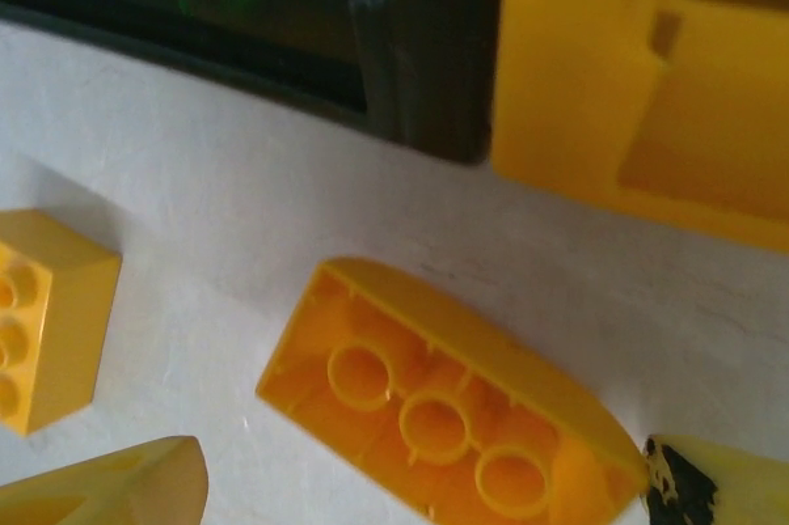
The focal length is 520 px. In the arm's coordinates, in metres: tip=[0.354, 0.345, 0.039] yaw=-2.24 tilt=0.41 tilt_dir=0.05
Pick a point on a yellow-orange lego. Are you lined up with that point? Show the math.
Yellow-orange lego: at (423, 394)
Spot straight below the gripper: (421, 462)
Gap right in the image ≈ 0.001 m
Gap up in the image ≈ 0.013 m
Image right, in the arm's axes = (cos(yaw), sin(yaw)) = (cos(-2.24), sin(-2.24)) = (-0.620, -0.784)
Image up, in the arm's axes = (-sin(yaw), cos(yaw)) = (0.784, -0.620)
Move = gap right × image right + gap up × image up = 0.001 × (-0.620, -0.784) + 0.013 × (0.784, -0.620) = (0.010, -0.009) m
New position = tip + move = (0.354, 0.345) + (0.010, -0.009) = (0.364, 0.336) m
Distance to move = √(0.010² + (-0.009)²) = 0.013 m
Lined up (within 0.02 m)? 0.013 < 0.02, so yes
